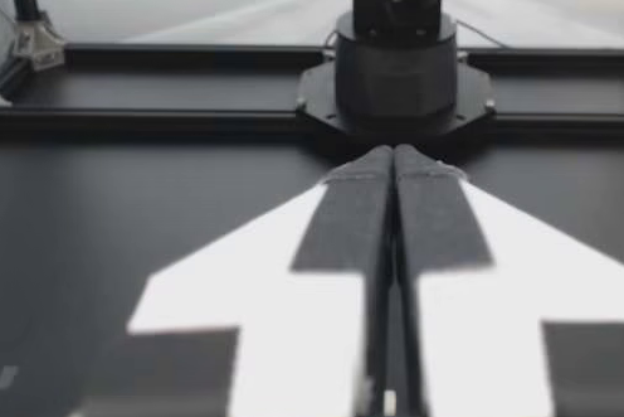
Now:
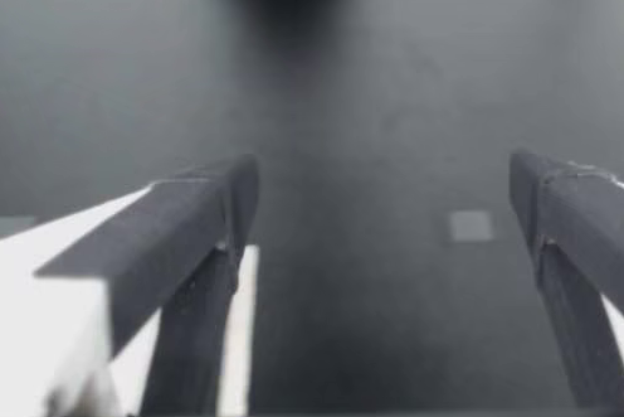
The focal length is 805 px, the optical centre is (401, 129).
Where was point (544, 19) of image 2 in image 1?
[606, 215]
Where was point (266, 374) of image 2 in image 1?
out of view
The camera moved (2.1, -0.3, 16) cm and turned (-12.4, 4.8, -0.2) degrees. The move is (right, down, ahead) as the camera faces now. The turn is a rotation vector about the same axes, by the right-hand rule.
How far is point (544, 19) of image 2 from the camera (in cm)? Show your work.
Same point in image 1: (606, 215)
Lens distortion: small
Without the rotation = (606, 215) rotated by (12.4, -4.8, 0.2) degrees = (535, 41)
Shift in y = 41 − 19 = 22 px
Pixels from centre = 41 − 129 = -88 px
Depth = (focal length × move down − pixels from centre × move ahead) ÷ shift = (805 × (-0.3) − (-88) × 16) ÷ 22 = (-241.5 − (-1408)) ÷ 22 = 1166.5 ÷ 22 = 53.0 cm
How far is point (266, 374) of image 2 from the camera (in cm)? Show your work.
Same point in image 1: out of view, so can't triangulate
Depth ≈ 31.8 cm
